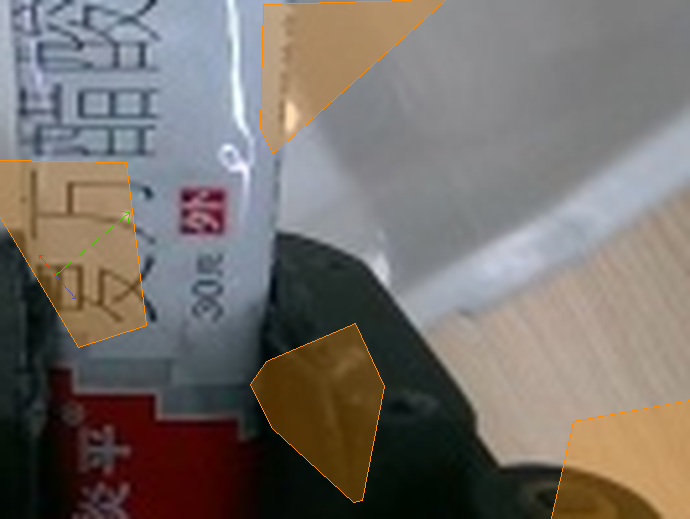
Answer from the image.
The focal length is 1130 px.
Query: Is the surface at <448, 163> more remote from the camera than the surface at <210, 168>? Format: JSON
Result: {"value": true}
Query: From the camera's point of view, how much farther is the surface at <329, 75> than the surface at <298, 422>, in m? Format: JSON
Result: {"value_m": 0.179}
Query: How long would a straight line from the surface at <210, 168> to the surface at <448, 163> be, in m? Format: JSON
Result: {"value_m": 0.189}
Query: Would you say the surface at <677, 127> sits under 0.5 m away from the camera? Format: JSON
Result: {"value": true}
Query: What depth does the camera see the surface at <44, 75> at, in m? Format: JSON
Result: {"value_m": 0.084}
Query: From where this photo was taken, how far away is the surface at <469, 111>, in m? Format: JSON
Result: {"value_m": 0.274}
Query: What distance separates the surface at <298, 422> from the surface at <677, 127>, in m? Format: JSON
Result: {"value_m": 0.212}
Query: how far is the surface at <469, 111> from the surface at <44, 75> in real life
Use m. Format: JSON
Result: {"value_m": 0.197}
